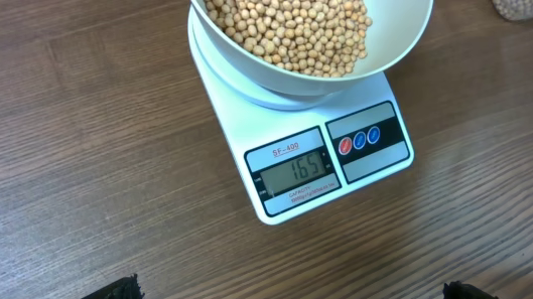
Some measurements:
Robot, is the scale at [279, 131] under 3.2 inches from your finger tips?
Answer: No.
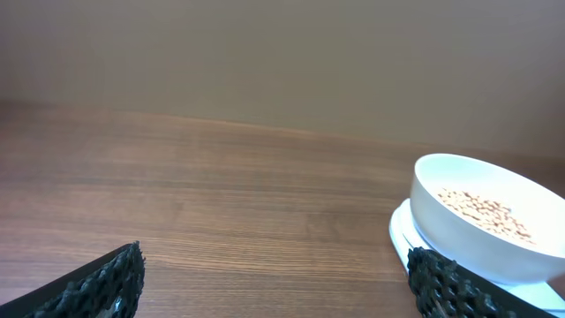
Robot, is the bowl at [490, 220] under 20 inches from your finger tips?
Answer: Yes.
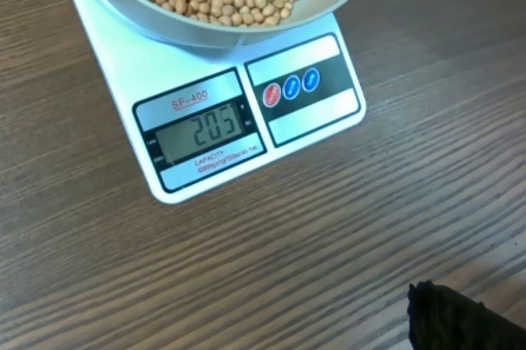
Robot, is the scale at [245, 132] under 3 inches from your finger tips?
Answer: No.
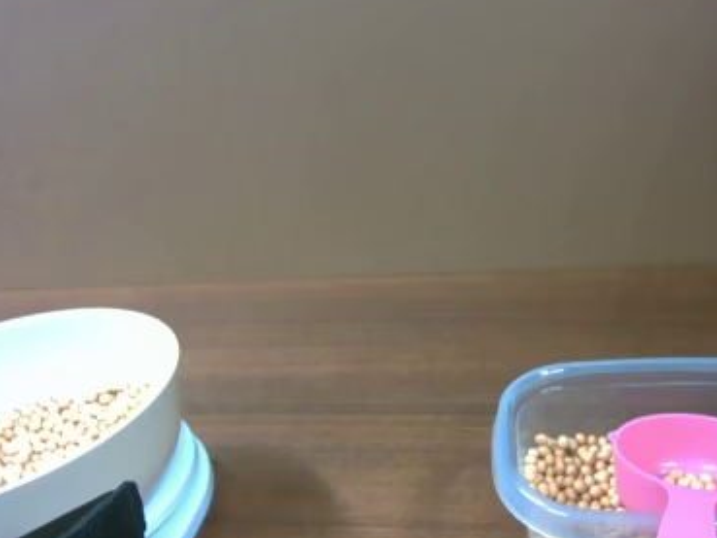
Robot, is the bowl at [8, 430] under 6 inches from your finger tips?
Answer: No.
